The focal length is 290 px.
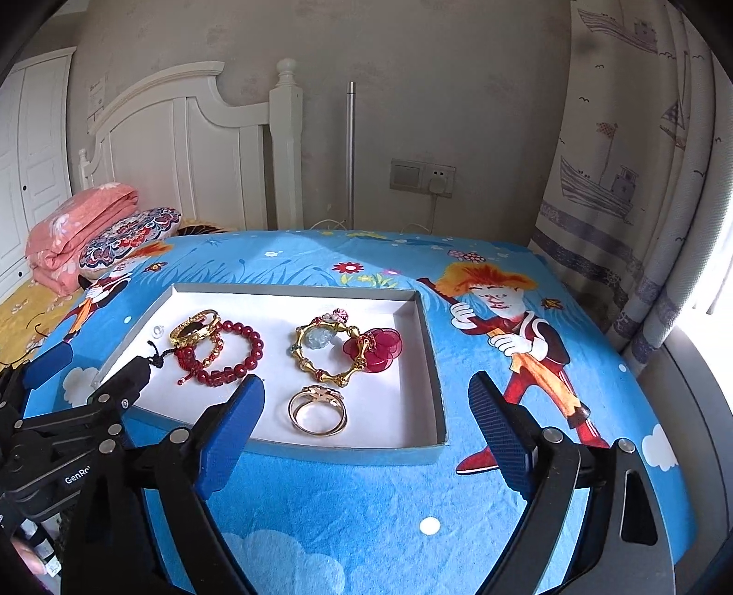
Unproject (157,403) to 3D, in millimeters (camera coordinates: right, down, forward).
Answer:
(-182, 92, 186)

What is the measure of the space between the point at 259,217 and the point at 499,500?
0.923 m

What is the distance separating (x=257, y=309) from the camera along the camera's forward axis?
0.953 ft

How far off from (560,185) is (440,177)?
351 mm

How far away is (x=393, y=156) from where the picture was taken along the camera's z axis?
27.95 inches

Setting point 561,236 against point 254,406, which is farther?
point 561,236

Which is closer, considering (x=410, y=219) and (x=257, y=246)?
(x=257, y=246)

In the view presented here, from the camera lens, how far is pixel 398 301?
294 millimetres

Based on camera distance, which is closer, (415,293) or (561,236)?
(415,293)

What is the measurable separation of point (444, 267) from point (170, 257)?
451mm

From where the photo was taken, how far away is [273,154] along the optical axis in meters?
0.709

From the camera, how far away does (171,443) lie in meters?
0.061

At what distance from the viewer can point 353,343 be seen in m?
0.236

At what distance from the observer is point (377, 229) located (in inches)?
32.76

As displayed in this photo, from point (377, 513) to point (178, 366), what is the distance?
0.707 ft

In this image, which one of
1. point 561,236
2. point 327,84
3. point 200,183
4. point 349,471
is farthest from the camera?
point 200,183

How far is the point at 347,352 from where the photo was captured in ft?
0.763

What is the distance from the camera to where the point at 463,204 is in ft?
2.409

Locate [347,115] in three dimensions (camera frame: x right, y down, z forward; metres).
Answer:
(-0.048, -0.450, 0.600)

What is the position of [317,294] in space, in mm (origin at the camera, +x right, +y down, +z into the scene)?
(-50, -4, 293)

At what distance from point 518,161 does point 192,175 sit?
1050 millimetres

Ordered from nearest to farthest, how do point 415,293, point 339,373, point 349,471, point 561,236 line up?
1. point 349,471
2. point 339,373
3. point 415,293
4. point 561,236

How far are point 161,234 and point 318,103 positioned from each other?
0.567m
